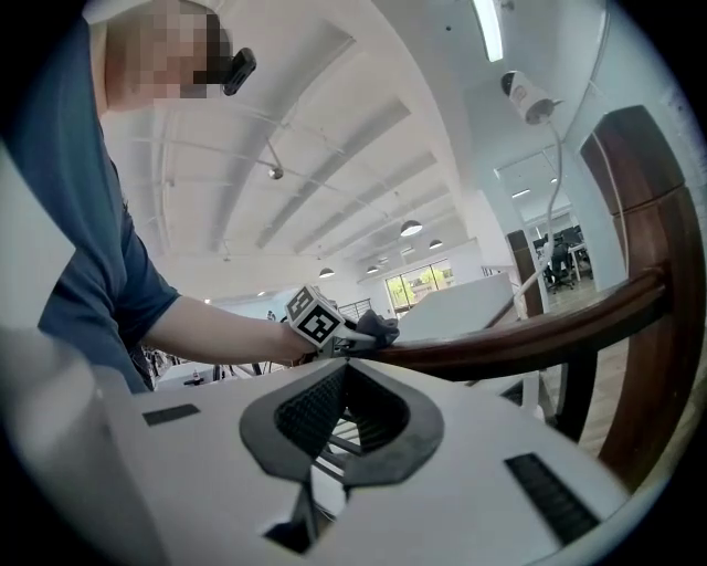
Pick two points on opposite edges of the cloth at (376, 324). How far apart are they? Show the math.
Actual size: about 9.0 cm
Endpoints: (363, 314), (395, 340)
Size in pixels = sqrt((395 - 363)^2 + (340 - 314)^2) = 41 px
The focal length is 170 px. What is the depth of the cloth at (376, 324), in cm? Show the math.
Distance = focal length * actual size / size in pixels = 170 * 9.0 / 41 = 37.3 cm
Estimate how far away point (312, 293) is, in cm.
26.7
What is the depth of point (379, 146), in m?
2.651
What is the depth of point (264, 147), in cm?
188.6
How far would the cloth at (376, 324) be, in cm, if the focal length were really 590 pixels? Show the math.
Distance = focal length * actual size / size in pixels = 590 * 9.0 / 41 = 129.5 cm
